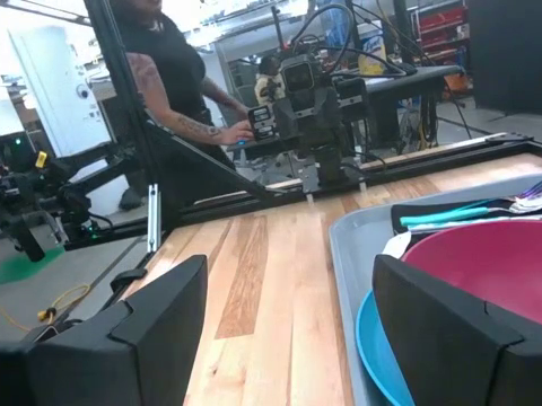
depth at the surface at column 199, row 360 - 376 millimetres
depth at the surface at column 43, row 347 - 36 millimetres
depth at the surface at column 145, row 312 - 68 millimetres
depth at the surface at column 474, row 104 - 4399 millimetres
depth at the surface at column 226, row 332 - 411 millimetres
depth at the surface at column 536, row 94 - 3638 millimetres
